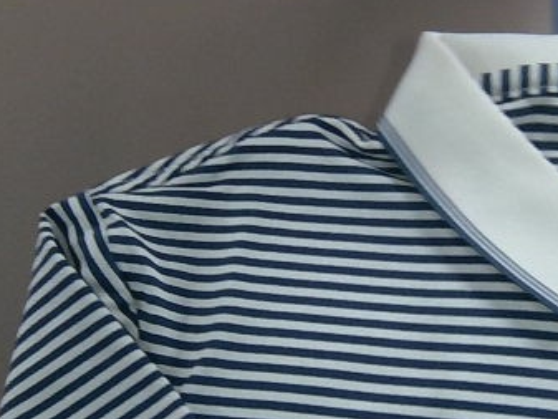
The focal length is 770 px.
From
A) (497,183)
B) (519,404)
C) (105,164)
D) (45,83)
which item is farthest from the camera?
(45,83)

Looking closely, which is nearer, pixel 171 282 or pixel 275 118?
pixel 171 282

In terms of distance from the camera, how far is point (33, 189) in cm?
30.4

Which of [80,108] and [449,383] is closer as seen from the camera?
[449,383]

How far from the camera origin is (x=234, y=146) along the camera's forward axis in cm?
28.8

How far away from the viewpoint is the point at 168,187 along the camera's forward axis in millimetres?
286

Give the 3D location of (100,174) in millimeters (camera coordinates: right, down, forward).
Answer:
(-68, -13, 303)

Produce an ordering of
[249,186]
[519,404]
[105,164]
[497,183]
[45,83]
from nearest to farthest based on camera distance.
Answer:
[519,404], [497,183], [249,186], [105,164], [45,83]

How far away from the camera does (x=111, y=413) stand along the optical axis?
0.821 ft

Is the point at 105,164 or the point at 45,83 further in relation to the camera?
the point at 45,83

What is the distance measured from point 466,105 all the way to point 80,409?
166 millimetres

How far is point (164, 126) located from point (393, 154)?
0.09m

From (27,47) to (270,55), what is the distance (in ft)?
0.34

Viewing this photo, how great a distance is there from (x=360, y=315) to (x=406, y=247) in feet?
0.10

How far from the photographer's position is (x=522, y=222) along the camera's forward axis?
256 millimetres

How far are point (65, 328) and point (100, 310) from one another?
0.046 feet

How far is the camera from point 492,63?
27.9cm

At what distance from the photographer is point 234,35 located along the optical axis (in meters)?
0.32

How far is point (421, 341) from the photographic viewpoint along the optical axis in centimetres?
25.1

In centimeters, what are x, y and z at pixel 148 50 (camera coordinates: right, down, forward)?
(-5.3, -6.4, 32.4)

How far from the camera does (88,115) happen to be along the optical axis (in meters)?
0.32

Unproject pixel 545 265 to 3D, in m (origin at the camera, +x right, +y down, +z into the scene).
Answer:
(0.088, 0.018, 0.247)
